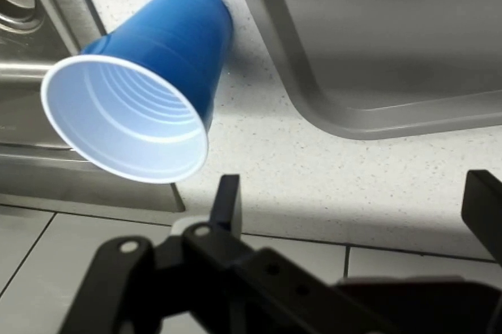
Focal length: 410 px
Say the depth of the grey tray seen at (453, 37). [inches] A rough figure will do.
Close to 11 inches.
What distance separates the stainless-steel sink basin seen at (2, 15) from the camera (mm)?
527 millimetres.
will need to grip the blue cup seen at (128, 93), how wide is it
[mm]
118 millimetres wide.
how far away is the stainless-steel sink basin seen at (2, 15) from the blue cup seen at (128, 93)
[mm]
I get 382 millimetres.
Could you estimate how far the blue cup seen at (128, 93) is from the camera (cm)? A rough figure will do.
27 centimetres from the camera.
